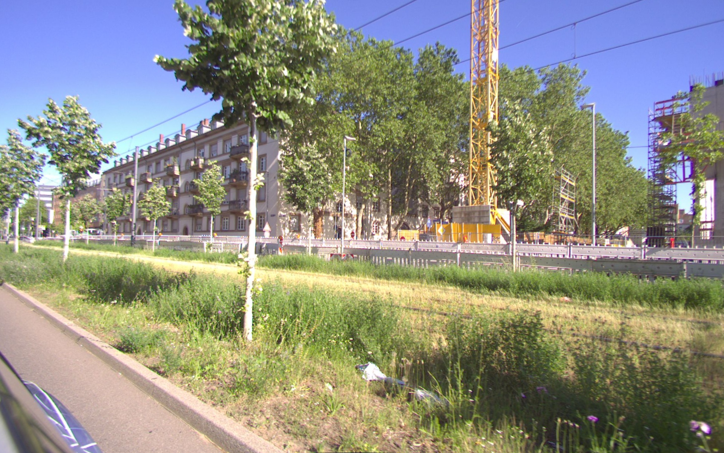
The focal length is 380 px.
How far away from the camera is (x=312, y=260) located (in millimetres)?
16793

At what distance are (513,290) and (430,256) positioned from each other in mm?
4964

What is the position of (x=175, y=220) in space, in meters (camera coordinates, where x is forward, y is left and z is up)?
(56.40, 27.16, 0.68)

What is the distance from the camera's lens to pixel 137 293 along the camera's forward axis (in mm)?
9066

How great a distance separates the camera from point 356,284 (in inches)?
472

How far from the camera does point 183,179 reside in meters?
55.1

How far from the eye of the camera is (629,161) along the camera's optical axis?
72.6 metres

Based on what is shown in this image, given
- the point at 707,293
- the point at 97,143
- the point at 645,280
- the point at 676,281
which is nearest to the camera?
the point at 707,293

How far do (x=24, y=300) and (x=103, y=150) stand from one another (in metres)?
5.23

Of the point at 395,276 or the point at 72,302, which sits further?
the point at 395,276

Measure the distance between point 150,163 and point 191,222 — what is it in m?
19.1

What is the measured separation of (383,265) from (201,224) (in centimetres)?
4069

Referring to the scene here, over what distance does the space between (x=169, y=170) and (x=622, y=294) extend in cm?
5948

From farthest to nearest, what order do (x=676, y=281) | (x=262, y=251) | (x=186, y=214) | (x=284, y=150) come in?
(x=186, y=214), (x=284, y=150), (x=262, y=251), (x=676, y=281)

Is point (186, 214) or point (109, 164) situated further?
point (186, 214)

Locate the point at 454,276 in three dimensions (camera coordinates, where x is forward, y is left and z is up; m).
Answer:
(12.00, -3.13, -1.60)

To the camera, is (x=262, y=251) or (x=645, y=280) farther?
(x=262, y=251)

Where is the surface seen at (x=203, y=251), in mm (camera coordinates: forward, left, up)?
(27462, 11202, -1830)

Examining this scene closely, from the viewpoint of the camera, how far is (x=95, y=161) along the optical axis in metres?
11.6

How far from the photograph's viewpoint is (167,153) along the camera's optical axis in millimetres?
59400

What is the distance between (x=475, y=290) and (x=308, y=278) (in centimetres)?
594

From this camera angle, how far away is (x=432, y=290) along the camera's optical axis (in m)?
11.4

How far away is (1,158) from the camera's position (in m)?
17.3
